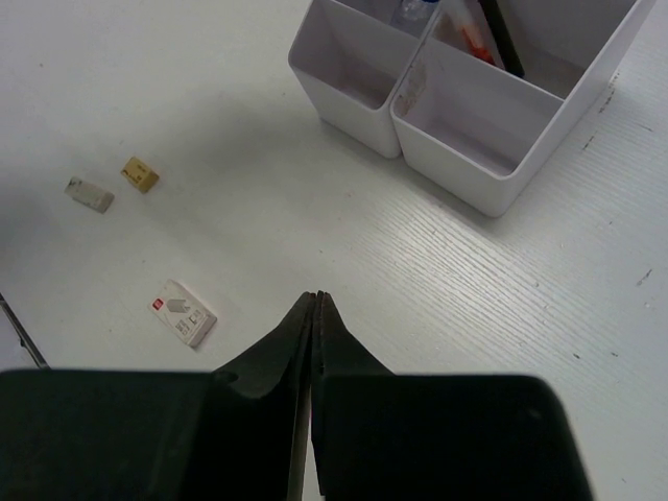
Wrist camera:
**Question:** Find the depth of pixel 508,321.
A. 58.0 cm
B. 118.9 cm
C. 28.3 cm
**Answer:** C.

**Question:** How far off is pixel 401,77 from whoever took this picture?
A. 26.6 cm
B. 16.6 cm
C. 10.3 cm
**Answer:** A.

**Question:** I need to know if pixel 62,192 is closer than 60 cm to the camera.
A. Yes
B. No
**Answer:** A.

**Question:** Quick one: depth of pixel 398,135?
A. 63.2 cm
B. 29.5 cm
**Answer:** B.

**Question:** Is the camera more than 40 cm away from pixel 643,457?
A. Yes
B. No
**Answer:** B.

